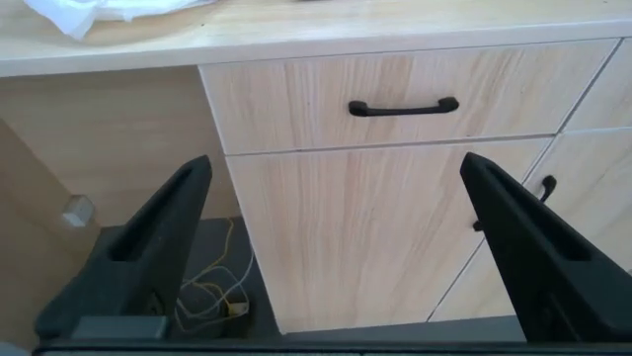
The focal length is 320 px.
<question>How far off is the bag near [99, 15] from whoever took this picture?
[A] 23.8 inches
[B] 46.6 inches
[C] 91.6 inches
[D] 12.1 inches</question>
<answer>[D]</answer>
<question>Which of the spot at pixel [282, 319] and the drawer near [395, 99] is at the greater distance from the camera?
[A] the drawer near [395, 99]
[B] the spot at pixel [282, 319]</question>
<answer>[B]</answer>
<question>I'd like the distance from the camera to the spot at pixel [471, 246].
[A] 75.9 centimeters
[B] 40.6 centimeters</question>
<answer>[A]</answer>
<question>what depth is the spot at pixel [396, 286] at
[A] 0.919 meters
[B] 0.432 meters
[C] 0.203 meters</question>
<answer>[A]</answer>
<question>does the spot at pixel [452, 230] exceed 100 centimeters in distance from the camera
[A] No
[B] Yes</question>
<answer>[A]</answer>
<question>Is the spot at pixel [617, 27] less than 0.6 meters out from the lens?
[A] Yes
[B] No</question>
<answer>[A]</answer>
